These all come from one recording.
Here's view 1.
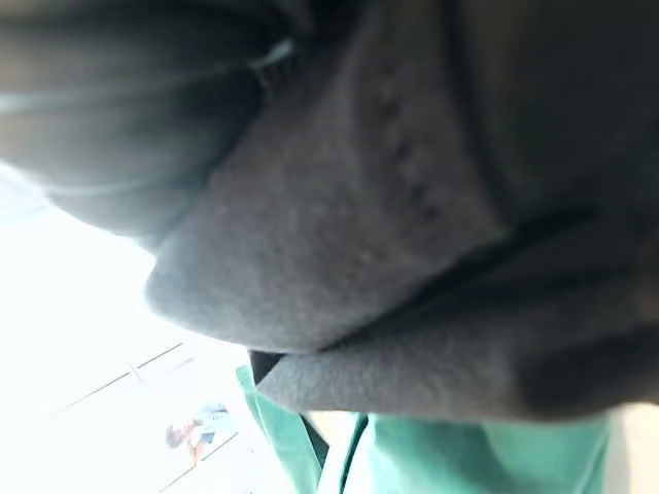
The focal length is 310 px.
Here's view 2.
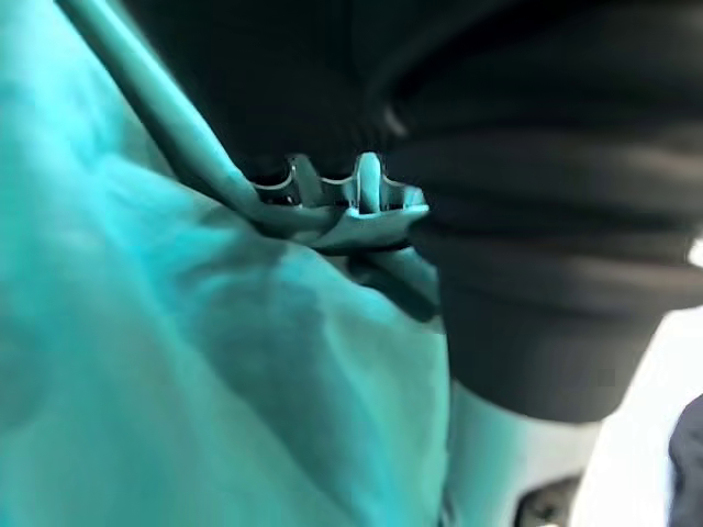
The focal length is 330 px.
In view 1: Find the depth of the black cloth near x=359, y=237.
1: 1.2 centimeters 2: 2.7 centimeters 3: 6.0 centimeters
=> 3
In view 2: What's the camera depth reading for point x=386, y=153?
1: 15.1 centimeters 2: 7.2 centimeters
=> 2
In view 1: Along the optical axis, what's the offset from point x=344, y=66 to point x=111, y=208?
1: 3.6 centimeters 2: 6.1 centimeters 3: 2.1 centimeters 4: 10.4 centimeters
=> 3
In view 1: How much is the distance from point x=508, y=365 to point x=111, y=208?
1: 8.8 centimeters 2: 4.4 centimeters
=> 1
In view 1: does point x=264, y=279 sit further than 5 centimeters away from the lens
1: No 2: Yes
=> 2
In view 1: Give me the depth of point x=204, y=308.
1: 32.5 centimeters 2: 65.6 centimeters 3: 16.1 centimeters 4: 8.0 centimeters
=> 4
